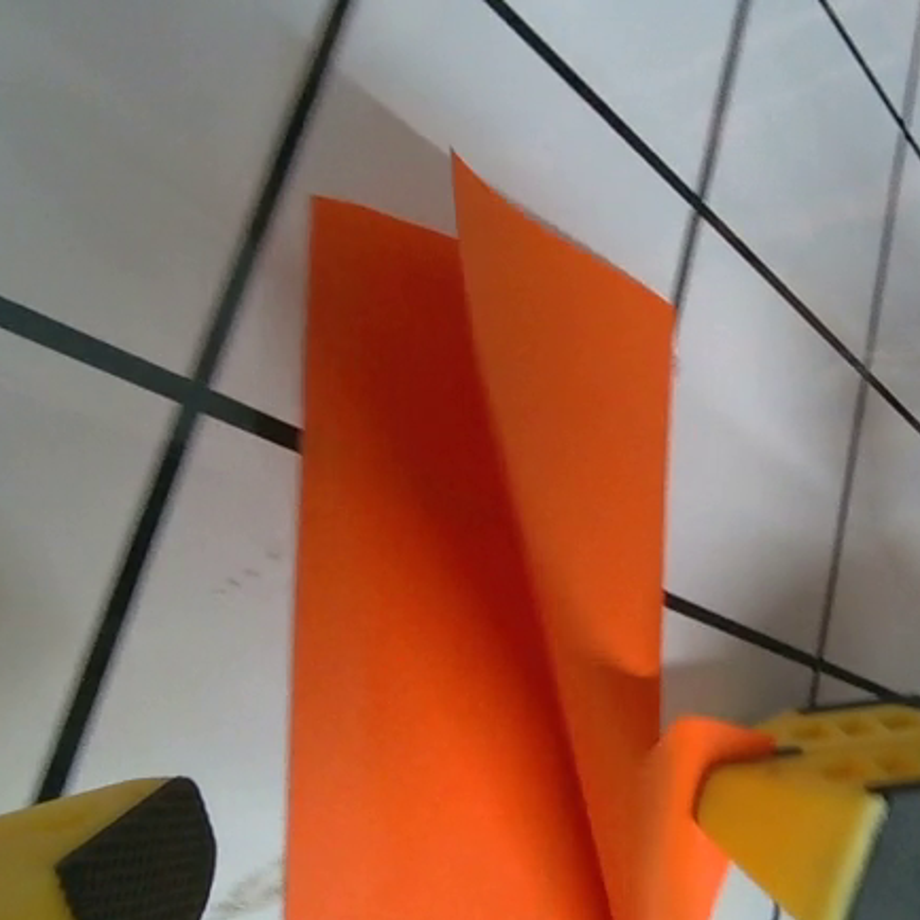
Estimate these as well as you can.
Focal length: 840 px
The lateral move that lines the hand up with the thin orange-red paper at [499, 853] is 19 millimetres to the left.
Measured along the approach axis, the fingertips are short of the thin orange-red paper at [499, 853] by 51 millimetres.
Seen from the wrist camera, the thin orange-red paper at [499, 853] sits off the gripper axis vertically, at 63 millimetres down.
